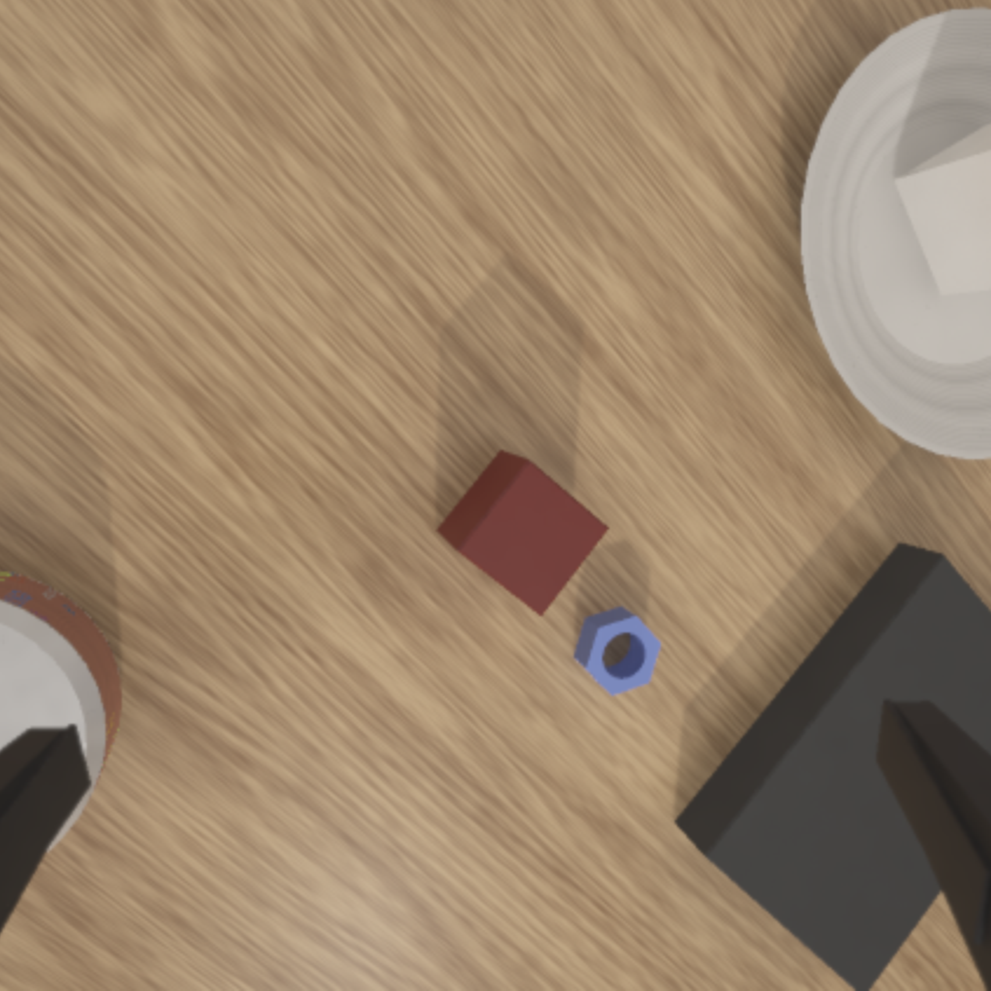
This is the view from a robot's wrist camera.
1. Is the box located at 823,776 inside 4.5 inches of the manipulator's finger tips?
Nope
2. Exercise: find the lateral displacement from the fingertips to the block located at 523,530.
Right: 0.1 inches
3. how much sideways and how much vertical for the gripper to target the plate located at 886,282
Right: 5.8 inches / up: 0.8 inches
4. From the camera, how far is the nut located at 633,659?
Approx. 12.2 inches
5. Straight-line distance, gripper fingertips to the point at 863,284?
Approx. 10.9 inches
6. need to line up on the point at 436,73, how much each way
Left: 1.0 inches / up: 3.7 inches
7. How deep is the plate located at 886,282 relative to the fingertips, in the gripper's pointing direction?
Approx. 9.6 inches
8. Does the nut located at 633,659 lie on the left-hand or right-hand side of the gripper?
Right
